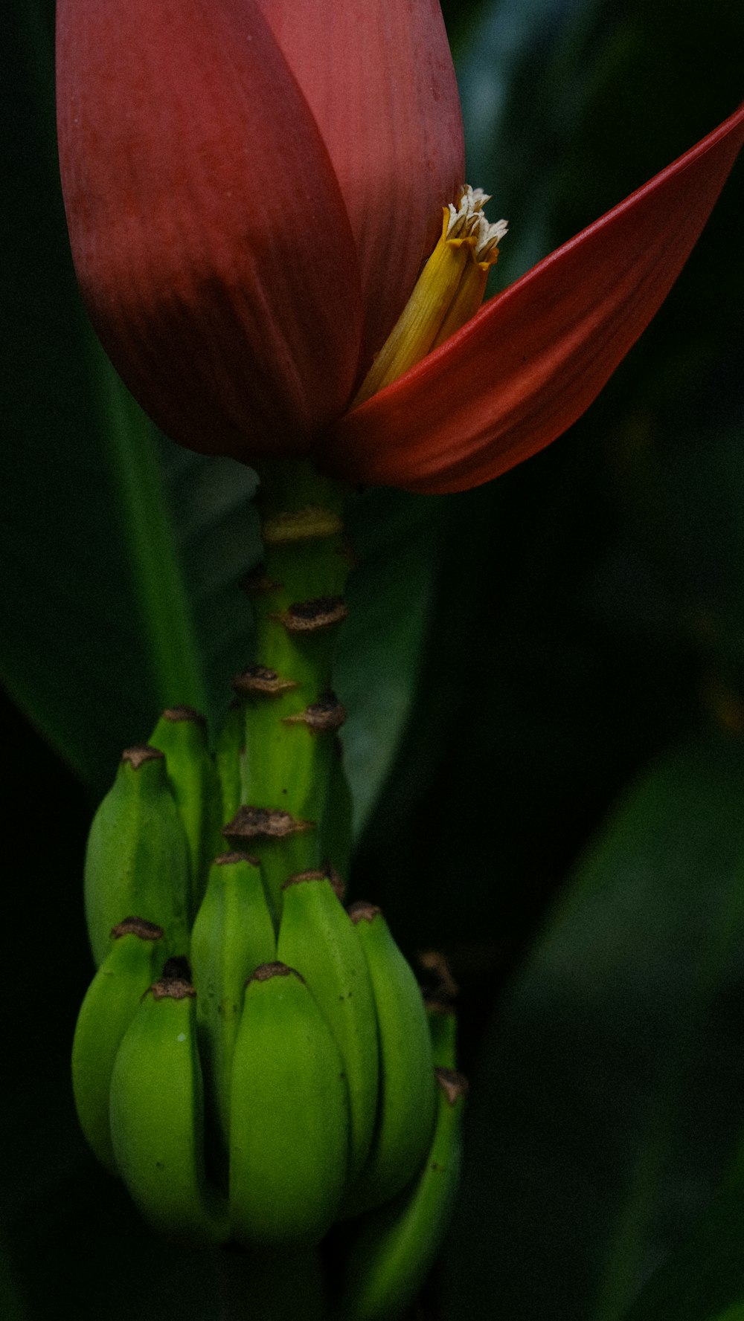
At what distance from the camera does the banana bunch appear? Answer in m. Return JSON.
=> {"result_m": 0.423}
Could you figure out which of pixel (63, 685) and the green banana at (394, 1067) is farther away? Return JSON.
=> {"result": "pixel (63, 685)"}
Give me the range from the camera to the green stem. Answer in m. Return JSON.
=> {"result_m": 0.454}
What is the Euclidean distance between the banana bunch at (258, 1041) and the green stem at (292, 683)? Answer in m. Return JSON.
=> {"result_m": 0.090}
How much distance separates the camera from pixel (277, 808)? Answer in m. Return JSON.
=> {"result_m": 0.456}
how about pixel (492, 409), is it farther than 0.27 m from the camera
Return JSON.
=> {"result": true}
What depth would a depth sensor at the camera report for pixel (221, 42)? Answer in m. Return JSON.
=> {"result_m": 0.382}
